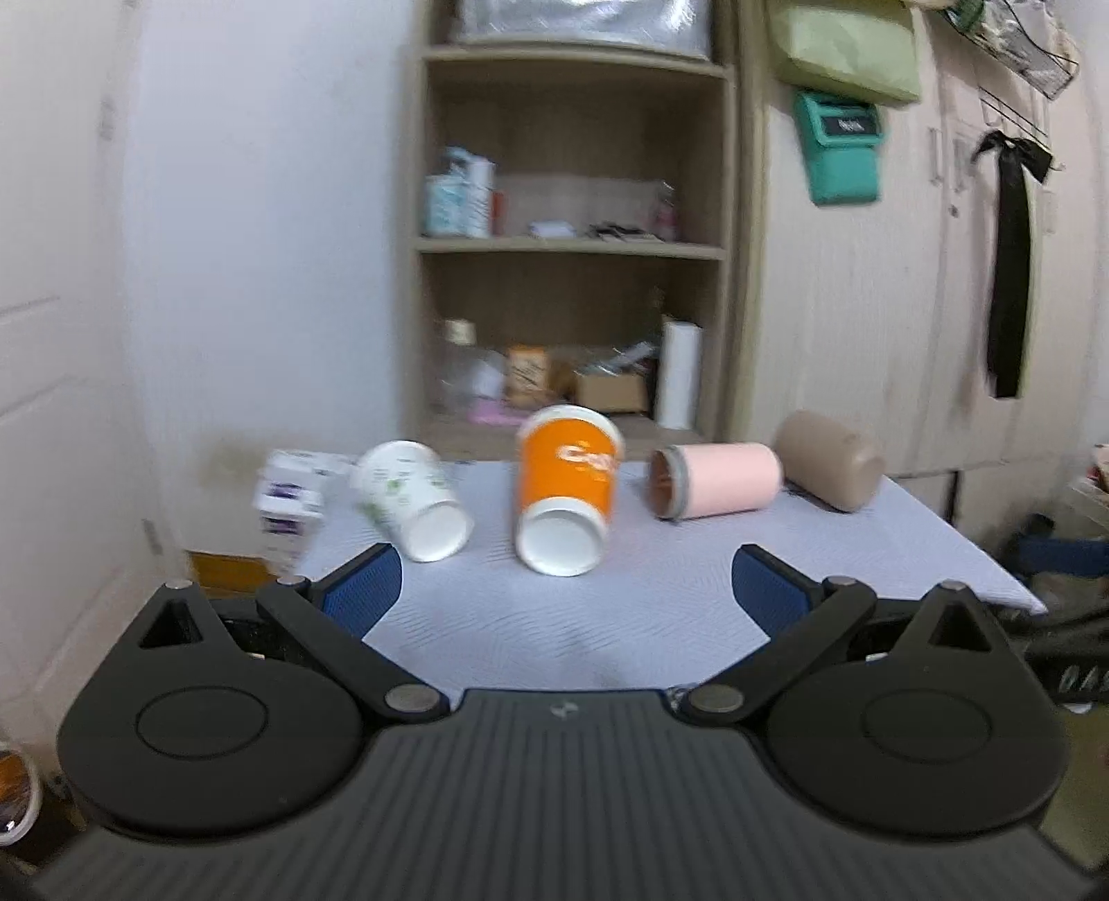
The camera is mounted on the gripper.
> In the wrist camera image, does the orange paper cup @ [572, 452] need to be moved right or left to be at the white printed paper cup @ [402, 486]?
left
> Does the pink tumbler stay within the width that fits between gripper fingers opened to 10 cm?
yes
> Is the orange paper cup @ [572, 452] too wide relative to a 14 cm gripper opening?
no
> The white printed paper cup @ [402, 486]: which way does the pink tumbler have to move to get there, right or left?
left
